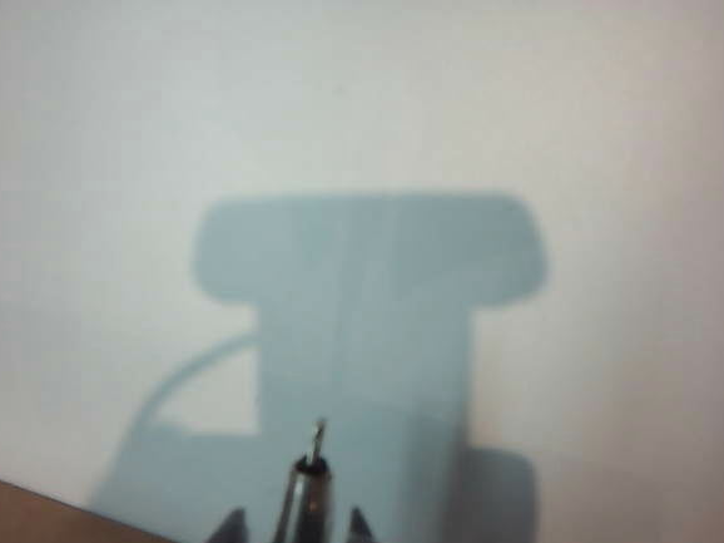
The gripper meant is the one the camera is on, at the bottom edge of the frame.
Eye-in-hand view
> Estimate the camera's range to the plug seen at [303, 500]. A rough figure will do.
I'd say 0.09 m.
